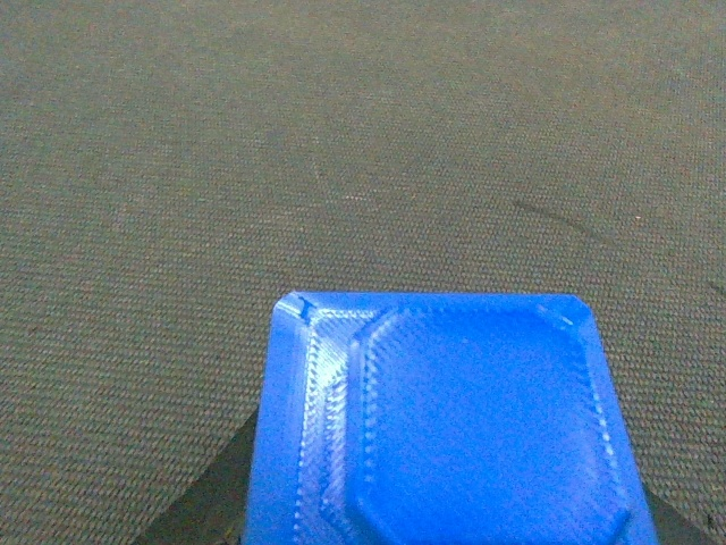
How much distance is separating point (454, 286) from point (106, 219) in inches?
4.64

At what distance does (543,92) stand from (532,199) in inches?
2.66

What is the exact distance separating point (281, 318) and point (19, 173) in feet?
0.515

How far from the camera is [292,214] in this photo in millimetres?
156

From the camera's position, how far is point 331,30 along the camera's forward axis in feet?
0.740

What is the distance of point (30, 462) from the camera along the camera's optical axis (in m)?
0.111

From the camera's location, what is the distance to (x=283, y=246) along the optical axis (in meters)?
0.148

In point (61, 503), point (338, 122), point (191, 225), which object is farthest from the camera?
point (338, 122)

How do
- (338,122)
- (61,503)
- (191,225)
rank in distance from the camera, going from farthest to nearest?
1. (338,122)
2. (191,225)
3. (61,503)

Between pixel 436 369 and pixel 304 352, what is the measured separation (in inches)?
0.74

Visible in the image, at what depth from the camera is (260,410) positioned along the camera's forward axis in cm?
6.4

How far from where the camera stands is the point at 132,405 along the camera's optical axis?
120 mm

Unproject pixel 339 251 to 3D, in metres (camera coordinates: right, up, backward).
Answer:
(-0.010, 0.010, -0.146)

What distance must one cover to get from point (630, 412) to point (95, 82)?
236mm

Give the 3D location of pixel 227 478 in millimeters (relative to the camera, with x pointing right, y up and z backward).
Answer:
(-21, -28, -66)

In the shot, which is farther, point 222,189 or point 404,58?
point 404,58

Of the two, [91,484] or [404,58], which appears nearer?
[91,484]

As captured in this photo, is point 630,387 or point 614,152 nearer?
point 630,387

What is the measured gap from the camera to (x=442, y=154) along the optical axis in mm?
174

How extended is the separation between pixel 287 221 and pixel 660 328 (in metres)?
0.119

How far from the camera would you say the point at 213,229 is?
152 mm

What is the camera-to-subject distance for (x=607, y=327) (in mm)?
132

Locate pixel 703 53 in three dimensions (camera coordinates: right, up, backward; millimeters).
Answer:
(159, 111, -220)
